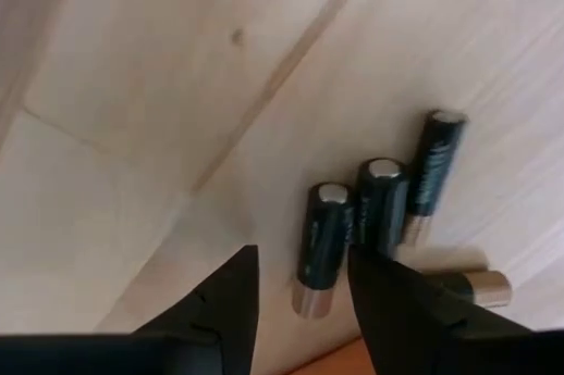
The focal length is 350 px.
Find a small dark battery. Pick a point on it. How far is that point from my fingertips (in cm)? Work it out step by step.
Where the fingertips would meet: pixel (302, 256), depth ≈ 10.9 cm
Small dark battery: pixel (430, 167), depth ≈ 9.9 cm
Ahead = object depth - fingertip depth = 9.9 - 10.9 = -1.0 cm
Right of the fingertips ≈ 3.5 cm
Down from the fingertips ≈ -2.7 cm
Total distance = √(ahead² + right² + down²) = √((-1.0)² + 3.5² + (-2.7)²) = 4.5 cm
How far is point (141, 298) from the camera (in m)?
0.12
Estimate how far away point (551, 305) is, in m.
0.17
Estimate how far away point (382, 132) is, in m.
0.10
